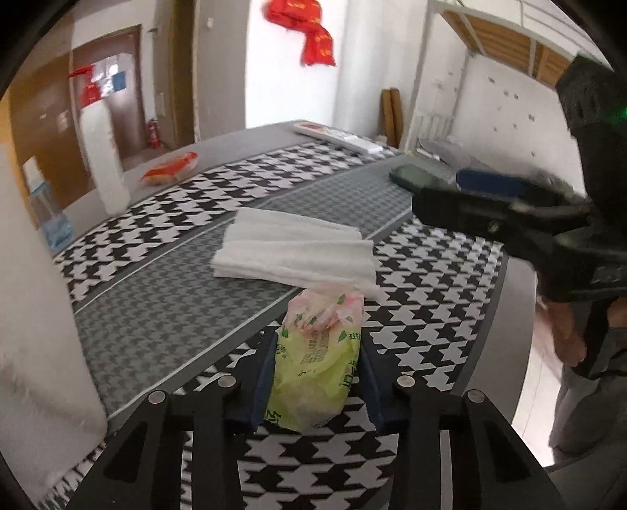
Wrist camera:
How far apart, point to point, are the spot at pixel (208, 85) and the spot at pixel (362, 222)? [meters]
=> Around 1.734 m.
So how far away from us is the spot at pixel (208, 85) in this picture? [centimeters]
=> Around 116.0 cm.
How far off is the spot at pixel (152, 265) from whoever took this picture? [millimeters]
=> Around 172 mm.
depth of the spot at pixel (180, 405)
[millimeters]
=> Around 67 mm.
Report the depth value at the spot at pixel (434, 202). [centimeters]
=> Around 9.1 cm.
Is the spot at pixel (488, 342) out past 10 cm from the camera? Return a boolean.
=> True
